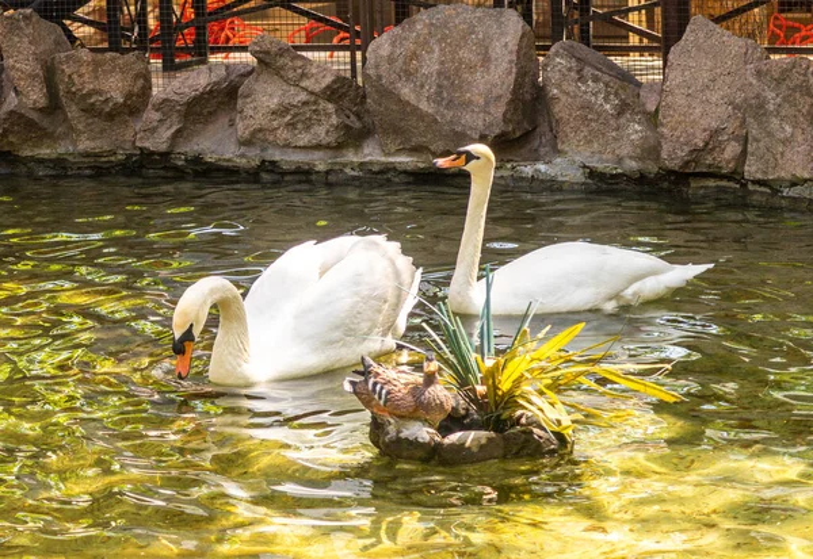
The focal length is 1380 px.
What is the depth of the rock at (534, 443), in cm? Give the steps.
Opposite edges: (503, 444), (558, 442)
Physical span ≈ 19.2 cm
Apparent span = √((558 - 503)² + (444 - 442)²) = 55 px
Depth = focal length × physical span / apparent span = 1380 × 19.2 / 55 = 481.7 cm
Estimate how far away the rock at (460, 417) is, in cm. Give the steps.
Opposite edges: (438, 426), (483, 426)
Physical span ≈ 15.7 cm
Apparent span = 483 - 438 = 45 px
Depth = focal length × physical span / apparent span = 1380 × 15.7 / 45 = 481.5 cm
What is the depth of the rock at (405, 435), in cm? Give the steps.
Opposite edges: (368, 432), (439, 444)
Physical span ≈ 24.6 cm
Apparent span = √((439 - 368)² + (444 - 432)²) = 72 px
Depth = focal length × physical span / apparent span = 1380 × 24.6 / 72 = 471.5 cm
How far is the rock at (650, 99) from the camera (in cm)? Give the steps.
Opposite edges: (653, 81), (649, 113)
Physical span ≈ 23.9 cm
Apparent span = √((653 - 649)² + (113 - 81)²) = 32 px
Depth = focal length × physical span / apparent span = 1380 × 23.9 / 32 = 1030.7 cm
